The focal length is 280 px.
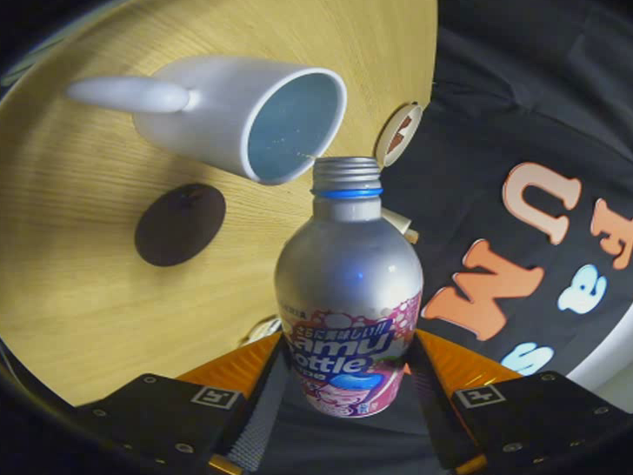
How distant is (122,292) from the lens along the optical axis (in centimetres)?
19.3

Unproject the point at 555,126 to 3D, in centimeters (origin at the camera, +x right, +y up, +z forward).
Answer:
(81.6, 43.9, 61.8)

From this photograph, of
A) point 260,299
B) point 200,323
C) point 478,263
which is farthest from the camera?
point 478,263

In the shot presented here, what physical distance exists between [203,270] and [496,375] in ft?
0.973

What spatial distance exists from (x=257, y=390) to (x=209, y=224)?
216 millimetres

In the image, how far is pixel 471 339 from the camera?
755 mm

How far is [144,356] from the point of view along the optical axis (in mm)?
253

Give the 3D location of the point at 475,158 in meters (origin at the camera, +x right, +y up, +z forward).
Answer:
(0.487, 0.279, 0.734)

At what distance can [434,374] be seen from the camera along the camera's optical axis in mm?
95

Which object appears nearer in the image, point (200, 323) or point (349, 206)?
point (349, 206)

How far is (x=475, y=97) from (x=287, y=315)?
3.249 ft

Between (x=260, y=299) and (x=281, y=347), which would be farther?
(x=260, y=299)

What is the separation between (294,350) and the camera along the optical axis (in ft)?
0.420

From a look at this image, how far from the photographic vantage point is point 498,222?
0.732m

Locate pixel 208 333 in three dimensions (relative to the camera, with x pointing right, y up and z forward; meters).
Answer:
(-0.168, -0.168, 0.382)

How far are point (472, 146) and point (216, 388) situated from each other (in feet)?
3.017

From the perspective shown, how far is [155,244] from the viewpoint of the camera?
0.687ft

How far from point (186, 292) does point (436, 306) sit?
29.28 inches

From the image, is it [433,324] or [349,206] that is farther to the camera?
[433,324]

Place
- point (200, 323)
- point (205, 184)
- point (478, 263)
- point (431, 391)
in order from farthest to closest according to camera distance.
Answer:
point (478, 263)
point (200, 323)
point (205, 184)
point (431, 391)

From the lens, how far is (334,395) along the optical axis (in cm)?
12.7

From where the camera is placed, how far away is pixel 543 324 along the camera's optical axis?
26.43 inches

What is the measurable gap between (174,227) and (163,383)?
0.175 metres
